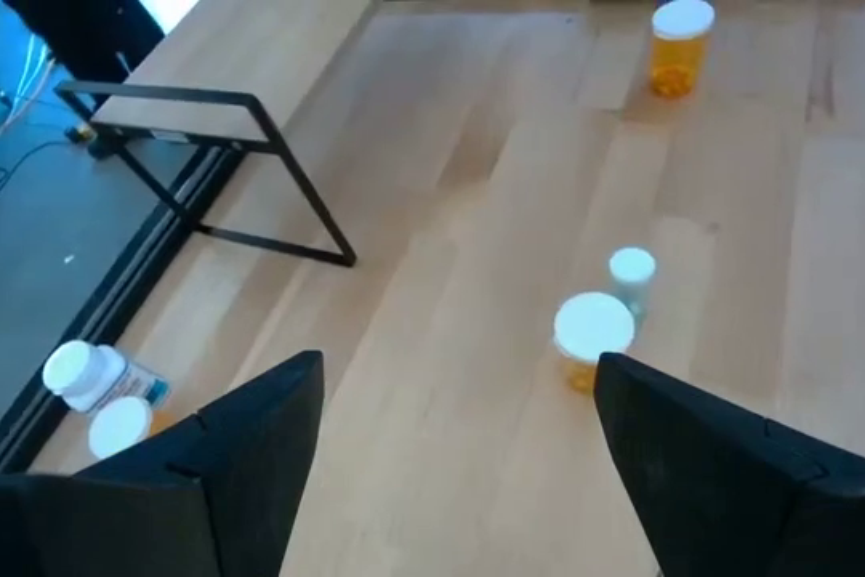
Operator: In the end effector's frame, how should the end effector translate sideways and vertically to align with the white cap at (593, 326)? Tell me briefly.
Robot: It's 97mm to the right and 67mm down.
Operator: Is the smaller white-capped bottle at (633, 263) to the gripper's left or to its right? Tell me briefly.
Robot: Right, judging by the image.
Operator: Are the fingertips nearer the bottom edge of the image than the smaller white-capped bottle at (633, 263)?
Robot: Yes.
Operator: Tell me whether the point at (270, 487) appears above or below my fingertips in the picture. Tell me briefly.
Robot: The point at (270, 487) appears below the fingertips in the picture.
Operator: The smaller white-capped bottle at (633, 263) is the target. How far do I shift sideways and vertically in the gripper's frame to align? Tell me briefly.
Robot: Go 128mm to the right and 38mm down.
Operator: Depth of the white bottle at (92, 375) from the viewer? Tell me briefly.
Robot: The camera is 380mm from the white bottle at (92, 375).
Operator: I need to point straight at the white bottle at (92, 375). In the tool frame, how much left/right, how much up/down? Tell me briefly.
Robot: Shift 247mm to the left and 132mm down.
